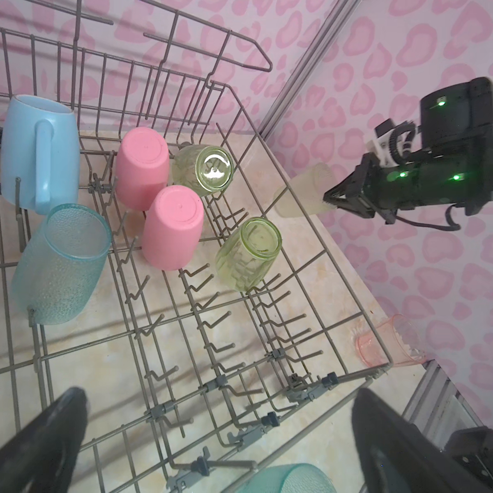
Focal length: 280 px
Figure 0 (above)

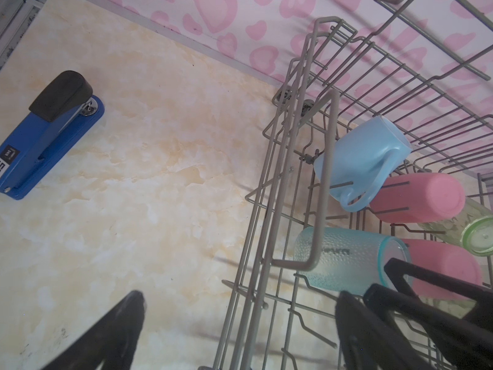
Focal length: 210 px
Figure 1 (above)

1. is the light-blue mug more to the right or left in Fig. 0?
Left.
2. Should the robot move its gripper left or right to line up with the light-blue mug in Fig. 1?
Right.
